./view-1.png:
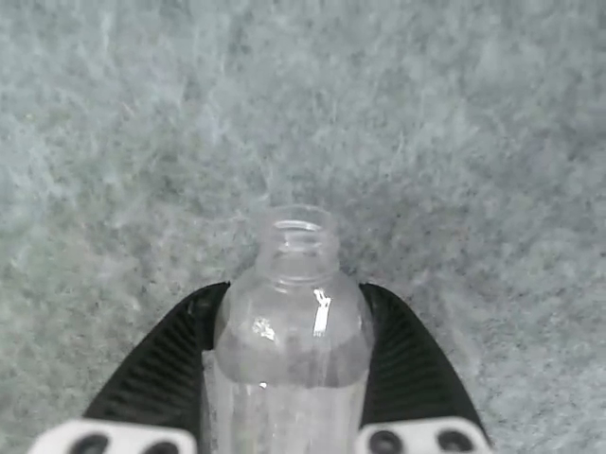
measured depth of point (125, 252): 12.7 centimetres
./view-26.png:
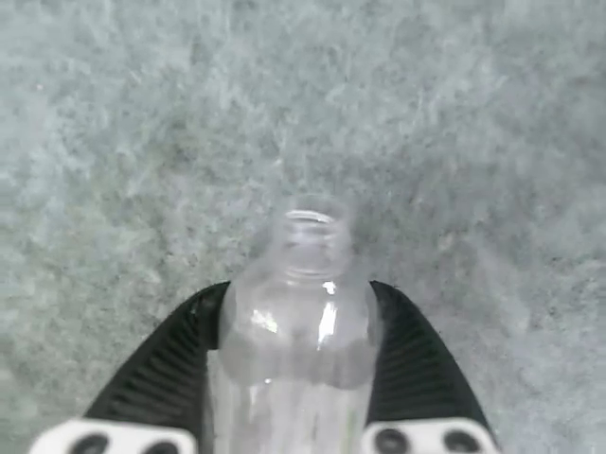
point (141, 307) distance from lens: 13.9 centimetres
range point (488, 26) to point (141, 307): 12.8 centimetres
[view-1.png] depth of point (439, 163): 12.0 centimetres
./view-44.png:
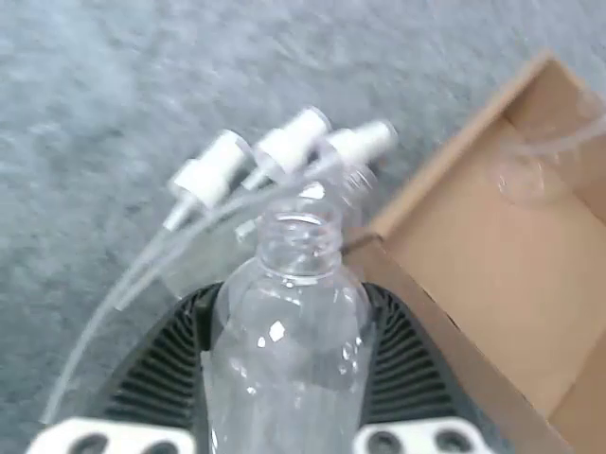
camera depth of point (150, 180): 22.3 centimetres
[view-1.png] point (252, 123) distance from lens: 11.4 centimetres
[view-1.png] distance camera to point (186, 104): 11.1 centimetres
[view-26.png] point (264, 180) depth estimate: 12.1 centimetres
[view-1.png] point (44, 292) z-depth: 13.1 centimetres
